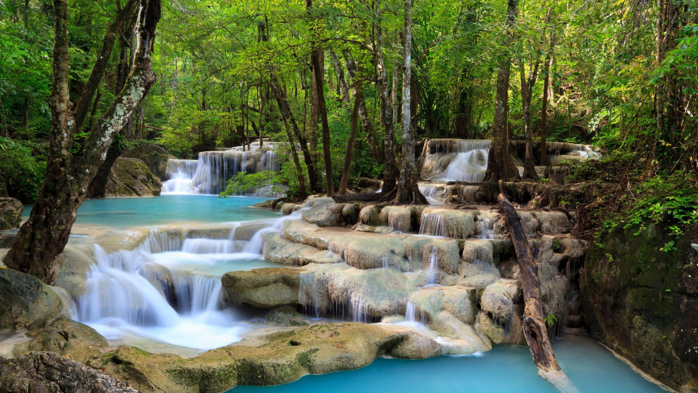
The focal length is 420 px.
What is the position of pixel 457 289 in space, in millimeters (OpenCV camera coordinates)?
(1654, 1415, 6449)

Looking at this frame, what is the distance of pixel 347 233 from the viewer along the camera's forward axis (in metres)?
8.09

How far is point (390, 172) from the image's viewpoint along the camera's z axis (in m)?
10.6

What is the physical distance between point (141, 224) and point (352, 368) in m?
6.61

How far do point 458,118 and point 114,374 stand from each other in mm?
15232

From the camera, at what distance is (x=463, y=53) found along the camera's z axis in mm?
10852

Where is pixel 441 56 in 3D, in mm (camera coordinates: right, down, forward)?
(2732, -4116, 12453)

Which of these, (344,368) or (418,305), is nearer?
(344,368)

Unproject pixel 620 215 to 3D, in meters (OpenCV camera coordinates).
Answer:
(4.02, 0.28, 6.25)

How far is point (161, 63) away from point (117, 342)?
959 inches

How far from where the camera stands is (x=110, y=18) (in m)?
12.7

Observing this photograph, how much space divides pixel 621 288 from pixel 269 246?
6.03 metres

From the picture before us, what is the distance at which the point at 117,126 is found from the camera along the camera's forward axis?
5.97 meters

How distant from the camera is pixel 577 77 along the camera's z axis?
27.8ft

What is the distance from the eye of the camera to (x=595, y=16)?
24.1 ft

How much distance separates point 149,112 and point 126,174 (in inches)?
382

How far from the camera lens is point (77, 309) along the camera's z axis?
19.4 ft

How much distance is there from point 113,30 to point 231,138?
21.8 metres

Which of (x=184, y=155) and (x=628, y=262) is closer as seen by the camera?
(x=628, y=262)

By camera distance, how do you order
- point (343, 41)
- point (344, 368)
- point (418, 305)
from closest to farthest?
point (344, 368) → point (418, 305) → point (343, 41)

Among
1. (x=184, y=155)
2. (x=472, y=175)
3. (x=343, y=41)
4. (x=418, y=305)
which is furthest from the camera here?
(x=184, y=155)

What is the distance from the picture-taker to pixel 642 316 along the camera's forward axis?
533cm

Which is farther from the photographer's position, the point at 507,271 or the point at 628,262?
the point at 507,271
